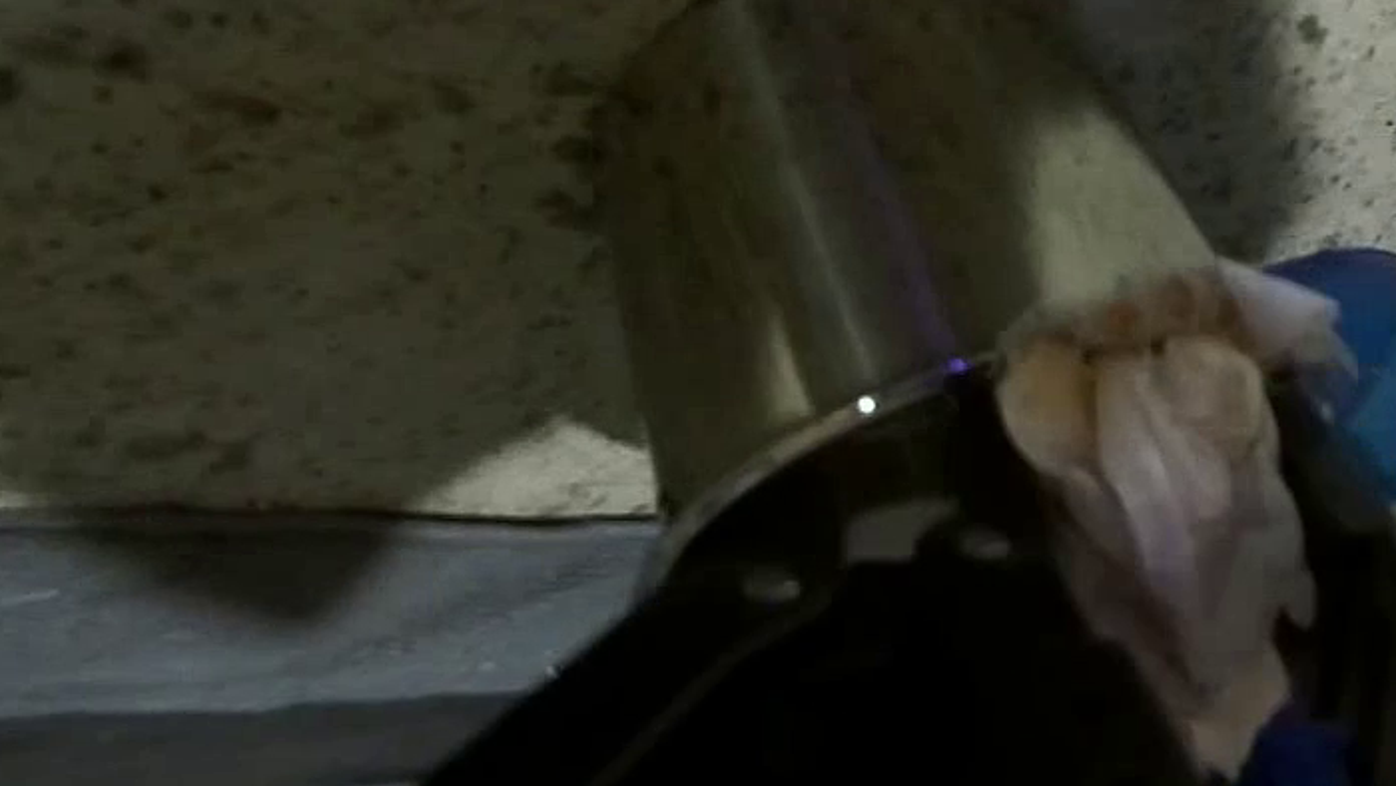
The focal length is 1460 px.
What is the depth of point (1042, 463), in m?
0.148
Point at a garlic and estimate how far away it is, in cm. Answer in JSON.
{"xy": [1169, 475], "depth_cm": 14.7}
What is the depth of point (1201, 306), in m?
0.166
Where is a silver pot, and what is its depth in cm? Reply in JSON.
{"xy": [848, 194], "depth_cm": 18.3}
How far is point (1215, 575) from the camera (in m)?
0.145
